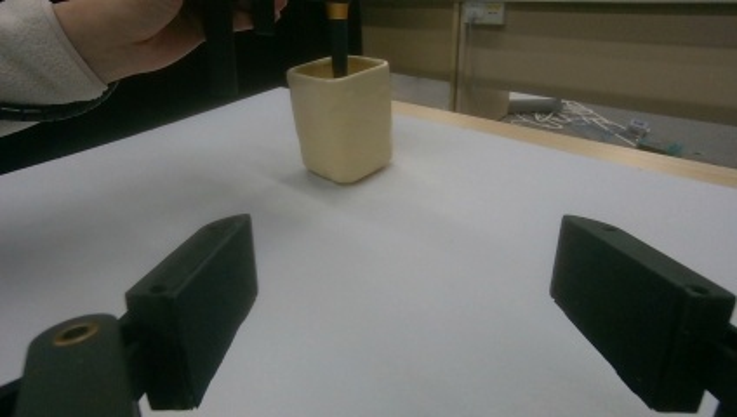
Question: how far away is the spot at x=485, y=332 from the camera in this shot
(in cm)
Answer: approximately 23.5 cm

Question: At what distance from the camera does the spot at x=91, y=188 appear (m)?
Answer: approximately 0.426 m

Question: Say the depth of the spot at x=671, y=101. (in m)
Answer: approximately 1.324 m

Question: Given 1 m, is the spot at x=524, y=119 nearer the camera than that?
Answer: no

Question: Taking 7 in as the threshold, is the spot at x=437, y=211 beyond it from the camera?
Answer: yes

